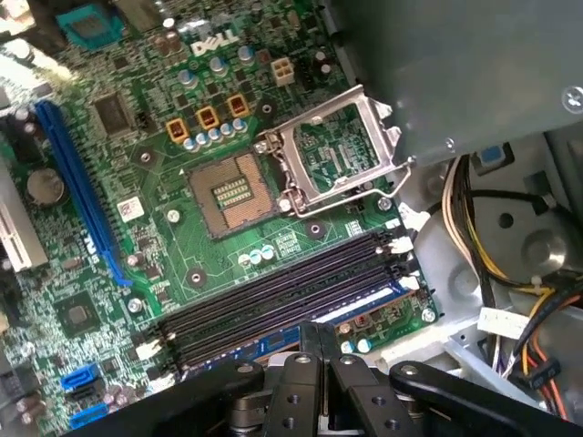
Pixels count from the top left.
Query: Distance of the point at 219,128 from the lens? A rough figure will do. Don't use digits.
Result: eight inches
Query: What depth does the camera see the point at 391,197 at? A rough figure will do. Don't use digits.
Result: eight inches
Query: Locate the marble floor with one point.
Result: not in frame
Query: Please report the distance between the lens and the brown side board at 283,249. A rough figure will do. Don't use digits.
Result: not in frame
